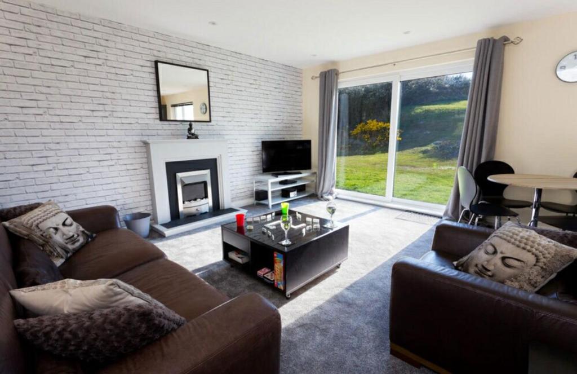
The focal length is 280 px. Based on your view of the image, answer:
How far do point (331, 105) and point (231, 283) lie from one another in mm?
3644

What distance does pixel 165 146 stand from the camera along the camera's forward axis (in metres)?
3.49

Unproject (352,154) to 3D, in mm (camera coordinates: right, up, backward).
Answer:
(1187, 596, -5125)

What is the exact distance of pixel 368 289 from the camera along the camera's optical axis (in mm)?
2199

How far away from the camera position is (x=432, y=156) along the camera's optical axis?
4195mm

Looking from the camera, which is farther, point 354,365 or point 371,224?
point 371,224

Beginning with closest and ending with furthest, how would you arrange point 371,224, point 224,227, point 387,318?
point 387,318 < point 224,227 < point 371,224

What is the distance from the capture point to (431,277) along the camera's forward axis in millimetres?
1235

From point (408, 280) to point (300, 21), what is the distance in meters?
2.98

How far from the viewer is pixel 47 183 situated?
284 centimetres

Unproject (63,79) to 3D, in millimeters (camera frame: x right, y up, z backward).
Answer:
(-2303, 1101, -2824)

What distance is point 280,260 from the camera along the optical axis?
2027mm

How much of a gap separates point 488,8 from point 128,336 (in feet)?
12.9

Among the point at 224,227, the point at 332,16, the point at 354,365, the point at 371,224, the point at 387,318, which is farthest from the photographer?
the point at 371,224

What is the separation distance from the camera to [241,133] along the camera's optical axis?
454cm

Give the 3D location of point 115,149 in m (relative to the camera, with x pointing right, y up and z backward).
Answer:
(-2.03, 0.44, -3.24)

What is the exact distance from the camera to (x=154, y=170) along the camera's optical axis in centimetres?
343

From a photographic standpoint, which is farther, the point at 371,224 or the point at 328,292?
the point at 371,224

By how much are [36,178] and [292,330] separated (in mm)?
2934

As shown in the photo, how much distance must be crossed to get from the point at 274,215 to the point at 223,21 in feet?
7.44

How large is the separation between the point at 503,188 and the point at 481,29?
6.48ft

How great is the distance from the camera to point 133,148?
3.38 meters
